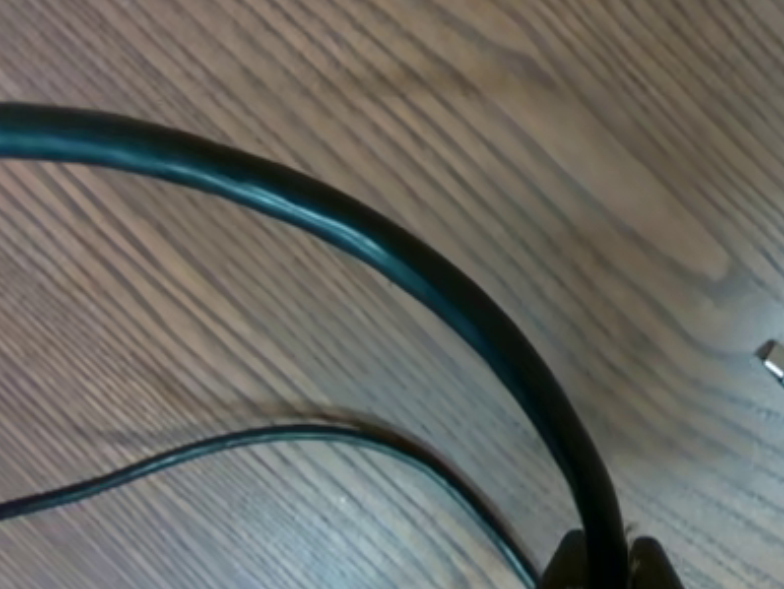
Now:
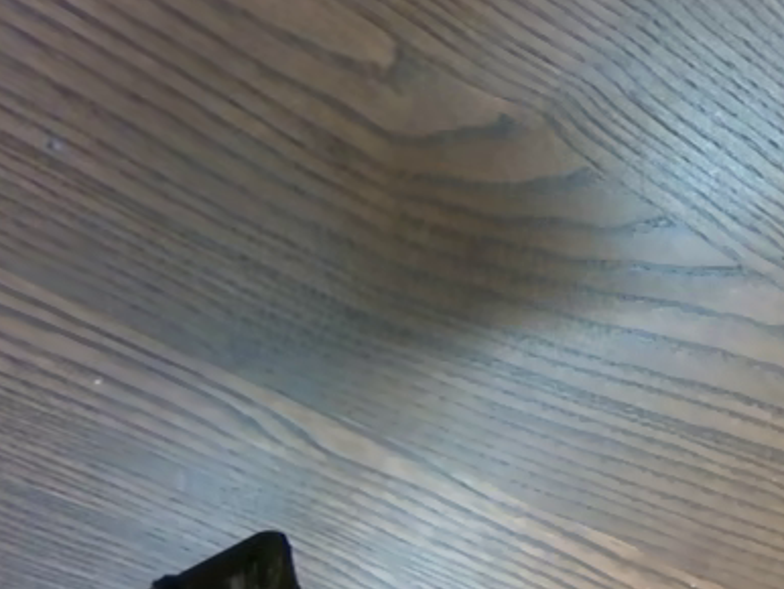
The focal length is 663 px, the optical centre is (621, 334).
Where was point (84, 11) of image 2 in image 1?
[464, 178]
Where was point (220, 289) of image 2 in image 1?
[483, 446]
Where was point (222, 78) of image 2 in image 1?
[558, 257]
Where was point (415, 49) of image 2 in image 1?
[748, 271]
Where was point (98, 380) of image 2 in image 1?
[344, 499]
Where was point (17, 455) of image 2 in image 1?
[248, 545]
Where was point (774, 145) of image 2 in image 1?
out of view
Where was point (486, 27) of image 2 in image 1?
out of view
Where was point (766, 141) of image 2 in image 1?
out of view
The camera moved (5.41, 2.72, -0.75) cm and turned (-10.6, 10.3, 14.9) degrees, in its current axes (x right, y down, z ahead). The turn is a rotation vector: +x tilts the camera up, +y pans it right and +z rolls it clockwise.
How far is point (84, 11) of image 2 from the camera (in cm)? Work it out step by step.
Same point in image 1: (464, 178)
Lens distortion: too large to triangulate
Depth ≈ 18.2 cm
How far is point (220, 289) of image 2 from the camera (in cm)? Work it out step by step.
Same point in image 1: (483, 446)
Lens distortion: small
Corrected for the turn = (483, 446) rotated by (10.6, -10.3, -14.9) degrees = (377, 374)
Shift in x = 377 - 220 = 157 px
Pixels from centre = 377 - 621 = -244 px
Depth = (focal length · move right - pixels from centre · move ahead) / shift = (663 · 5.41 - (-244) · (-0.75)) / 157 = (3586.83 - 183) / 157 = 3403.83 / 157 = 21.7 cm
